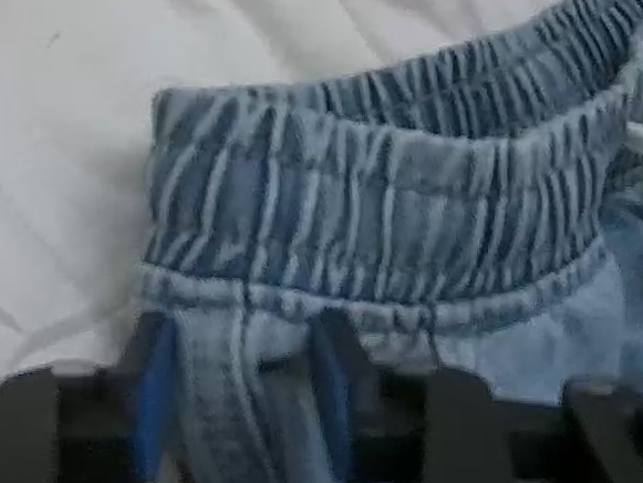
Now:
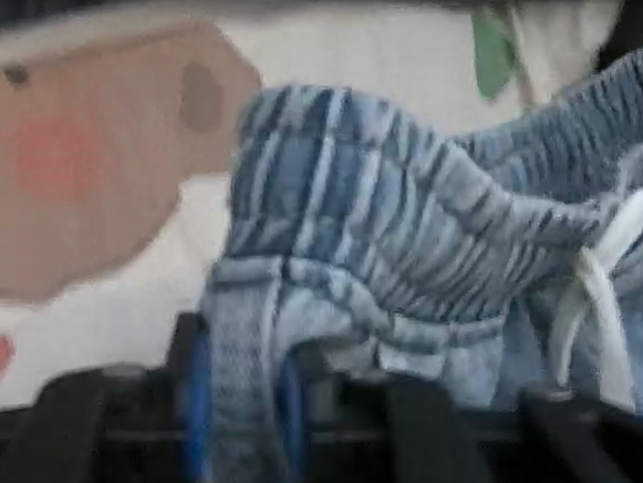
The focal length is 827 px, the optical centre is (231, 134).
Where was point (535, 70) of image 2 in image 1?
out of view
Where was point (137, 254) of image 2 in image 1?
out of view
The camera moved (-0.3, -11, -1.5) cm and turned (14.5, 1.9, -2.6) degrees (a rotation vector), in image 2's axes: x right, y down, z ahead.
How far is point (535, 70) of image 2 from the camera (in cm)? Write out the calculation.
Same point in image 1: out of view, so can't triangulate
Estimated depth ≈ 41.2 cm
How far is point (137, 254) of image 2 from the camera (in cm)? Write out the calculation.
Same point in image 1: out of view, so can't triangulate
Estimated depth ≈ 26.4 cm
